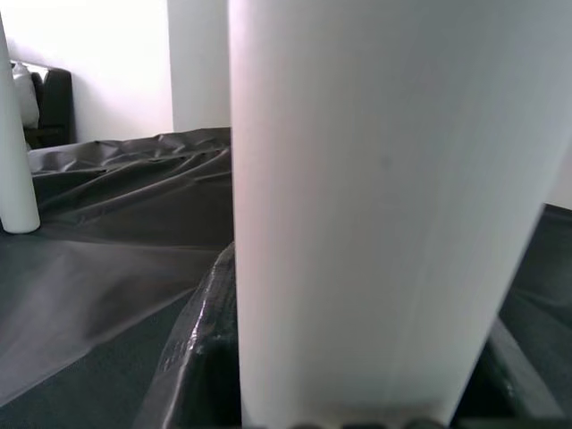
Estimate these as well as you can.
Does pixel 248,371 lie beyond 3.4 centimetres of the camera? (yes/no)
yes
Does pixel 542,135 lie beyond 7 centimetres of the camera? (yes/no)
no
Does pixel 343,130 lie beyond 10 centimetres of the camera? (yes/no)
no
Does pixel 408,14 lie beyond 10 centimetres of the camera? (yes/no)
no
